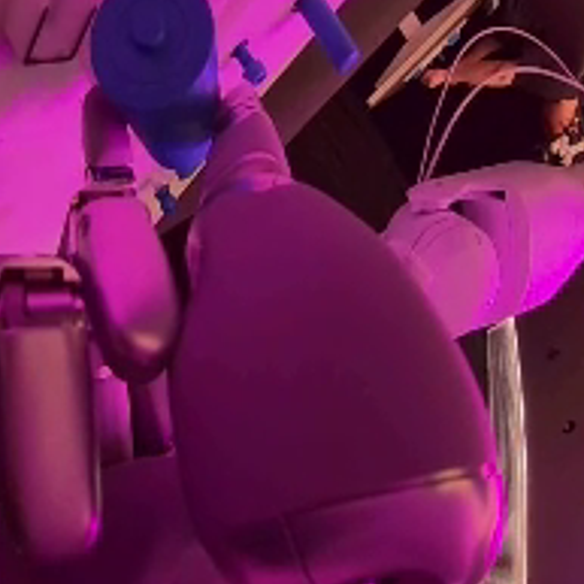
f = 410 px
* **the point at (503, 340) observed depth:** 302.6 cm
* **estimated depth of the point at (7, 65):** 9.5 cm
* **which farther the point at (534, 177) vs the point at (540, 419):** The point at (540, 419)
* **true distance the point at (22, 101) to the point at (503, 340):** 341.4 cm
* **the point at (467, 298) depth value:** 32.1 cm
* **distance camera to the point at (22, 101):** 11.4 cm
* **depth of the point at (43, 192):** 17.4 cm
